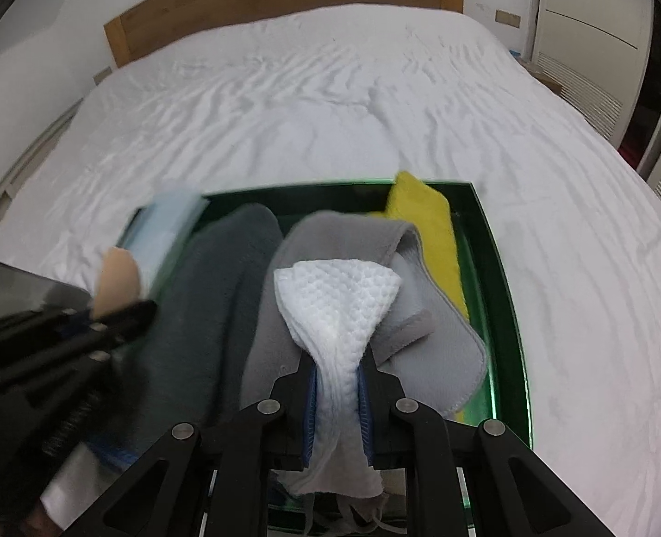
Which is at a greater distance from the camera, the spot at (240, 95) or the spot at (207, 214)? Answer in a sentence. The spot at (240, 95) is more distant.
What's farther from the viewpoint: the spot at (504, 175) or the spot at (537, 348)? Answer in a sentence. I think the spot at (504, 175).
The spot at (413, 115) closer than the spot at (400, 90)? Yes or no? Yes
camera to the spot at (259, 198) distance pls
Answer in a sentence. The depth is 18.8 cm.
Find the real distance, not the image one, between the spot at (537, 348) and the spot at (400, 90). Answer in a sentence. The distance is about 32.3 cm.
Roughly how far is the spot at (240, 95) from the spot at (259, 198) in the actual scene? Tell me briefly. Straight line: 26.9 cm.
